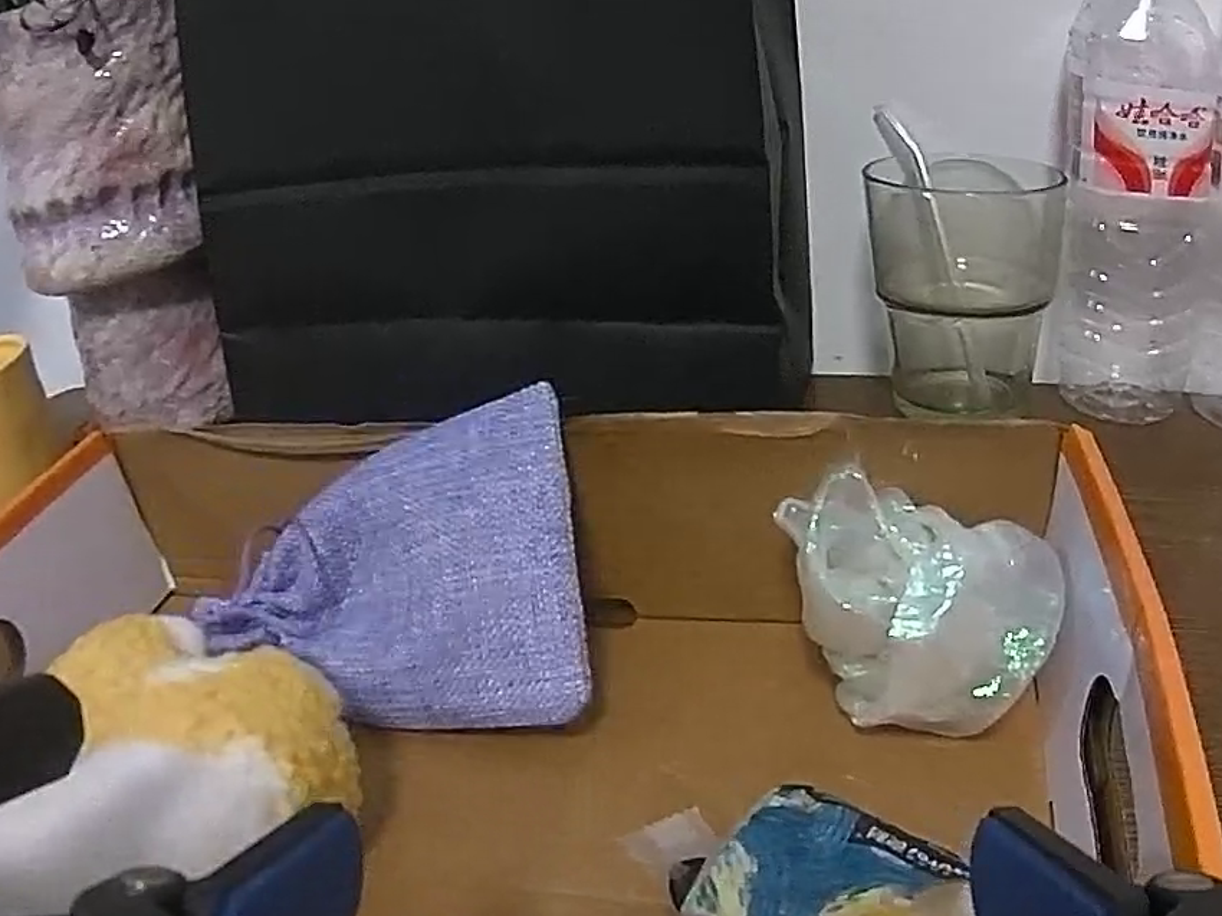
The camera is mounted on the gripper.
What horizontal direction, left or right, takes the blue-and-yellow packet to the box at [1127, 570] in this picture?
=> Right.
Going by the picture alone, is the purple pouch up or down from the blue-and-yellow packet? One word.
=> Up.
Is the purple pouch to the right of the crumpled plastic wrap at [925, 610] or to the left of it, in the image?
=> Left.
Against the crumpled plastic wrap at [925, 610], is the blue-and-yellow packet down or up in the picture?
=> Down.
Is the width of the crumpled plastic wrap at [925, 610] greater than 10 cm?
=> Nope.
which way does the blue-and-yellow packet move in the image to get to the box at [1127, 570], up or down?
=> Up.
